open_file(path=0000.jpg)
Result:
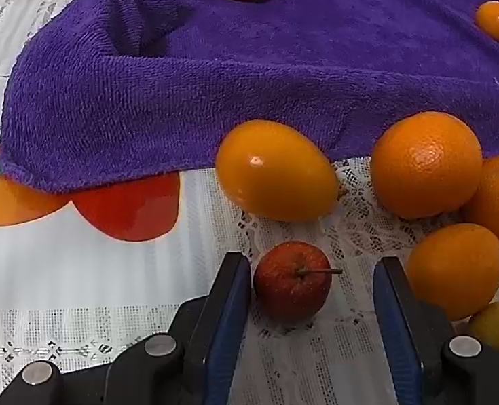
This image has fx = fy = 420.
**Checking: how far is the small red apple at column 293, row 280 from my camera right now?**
around 11.4 centimeters

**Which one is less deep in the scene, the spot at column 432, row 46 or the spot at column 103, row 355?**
the spot at column 103, row 355

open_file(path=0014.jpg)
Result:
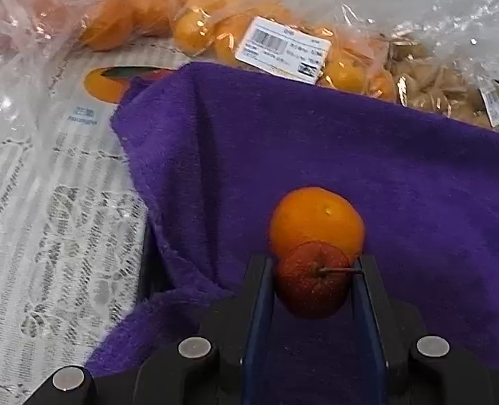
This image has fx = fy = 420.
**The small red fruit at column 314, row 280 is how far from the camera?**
around 11.2 centimeters

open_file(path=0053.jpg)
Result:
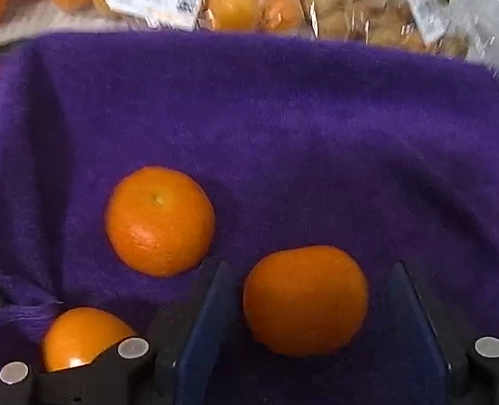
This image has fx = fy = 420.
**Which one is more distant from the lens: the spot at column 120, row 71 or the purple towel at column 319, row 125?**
the purple towel at column 319, row 125

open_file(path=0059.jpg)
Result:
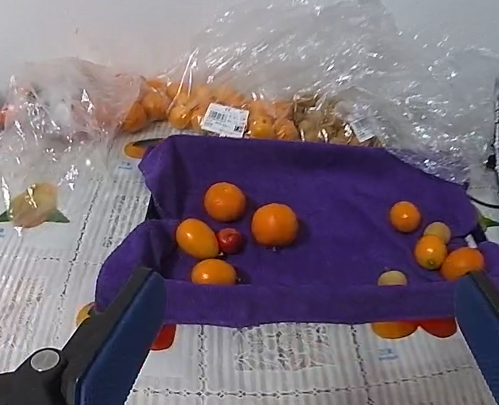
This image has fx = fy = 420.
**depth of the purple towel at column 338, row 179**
around 47.8 centimeters

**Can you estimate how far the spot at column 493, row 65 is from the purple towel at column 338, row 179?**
around 23.3 centimeters

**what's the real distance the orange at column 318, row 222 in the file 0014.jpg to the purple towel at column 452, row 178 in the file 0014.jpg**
around 13.7 centimeters

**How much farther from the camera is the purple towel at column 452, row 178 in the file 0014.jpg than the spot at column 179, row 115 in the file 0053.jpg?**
5.5 centimeters

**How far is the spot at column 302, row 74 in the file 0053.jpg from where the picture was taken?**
around 20.3 centimeters

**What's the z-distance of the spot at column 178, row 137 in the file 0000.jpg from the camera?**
around 14.3 centimeters

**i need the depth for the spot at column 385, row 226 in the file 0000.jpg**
around 15.3 centimeters

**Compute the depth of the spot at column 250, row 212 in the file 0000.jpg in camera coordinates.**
around 13.6 centimeters

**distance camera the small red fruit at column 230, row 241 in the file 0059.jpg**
around 37.8 centimeters

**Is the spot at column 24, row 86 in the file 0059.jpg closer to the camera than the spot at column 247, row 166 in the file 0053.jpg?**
no

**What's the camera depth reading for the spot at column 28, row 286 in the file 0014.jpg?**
around 15.0 centimeters

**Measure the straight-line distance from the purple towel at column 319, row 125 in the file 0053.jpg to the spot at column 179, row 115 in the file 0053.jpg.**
around 7.2 centimeters

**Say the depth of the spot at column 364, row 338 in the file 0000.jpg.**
around 12.5 centimeters

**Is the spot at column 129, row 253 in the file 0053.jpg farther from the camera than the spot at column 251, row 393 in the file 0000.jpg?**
yes

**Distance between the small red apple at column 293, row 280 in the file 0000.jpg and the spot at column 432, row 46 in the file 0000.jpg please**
around 19.1 centimeters

